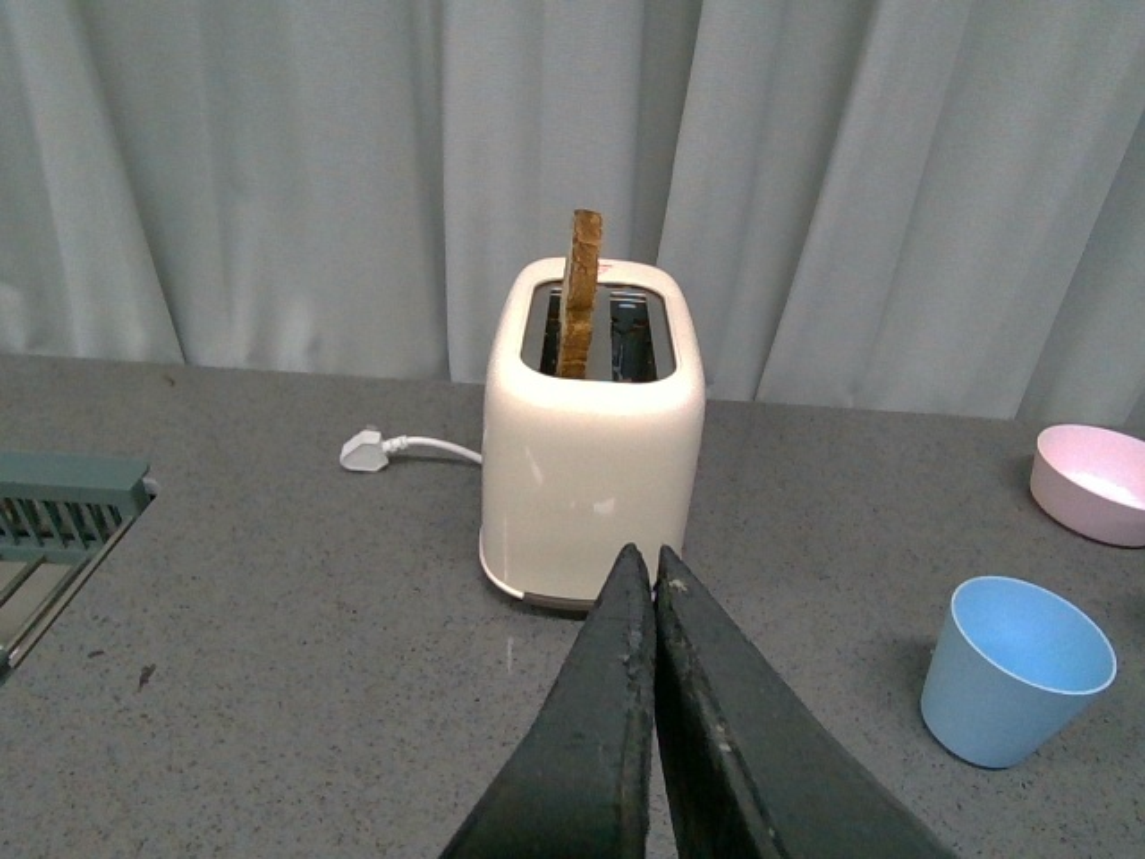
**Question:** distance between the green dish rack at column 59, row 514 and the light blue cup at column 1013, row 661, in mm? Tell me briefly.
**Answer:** Roughly 675 mm in a straight line.

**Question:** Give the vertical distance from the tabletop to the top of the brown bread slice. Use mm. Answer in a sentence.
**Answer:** It reaches 234 mm.

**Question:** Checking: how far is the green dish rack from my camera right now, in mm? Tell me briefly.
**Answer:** Depth: 558 mm.

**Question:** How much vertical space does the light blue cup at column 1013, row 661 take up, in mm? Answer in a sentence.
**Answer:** It stands 83 mm high.

